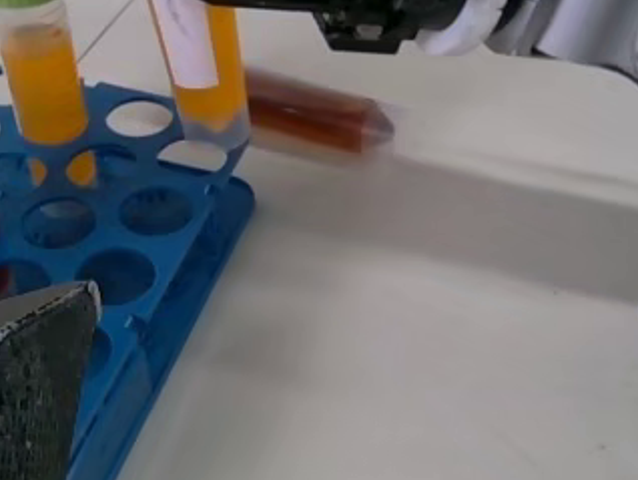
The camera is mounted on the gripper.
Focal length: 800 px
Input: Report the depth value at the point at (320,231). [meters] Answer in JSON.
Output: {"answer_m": 0.36}
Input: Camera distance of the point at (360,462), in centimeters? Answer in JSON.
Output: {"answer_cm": 28}
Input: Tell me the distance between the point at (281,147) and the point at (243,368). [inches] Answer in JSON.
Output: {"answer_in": 5}
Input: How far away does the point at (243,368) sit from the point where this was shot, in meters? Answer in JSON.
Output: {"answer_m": 0.30}
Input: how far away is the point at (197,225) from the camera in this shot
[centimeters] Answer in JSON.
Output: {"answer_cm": 29}
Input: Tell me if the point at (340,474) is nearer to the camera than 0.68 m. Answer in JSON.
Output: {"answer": true}
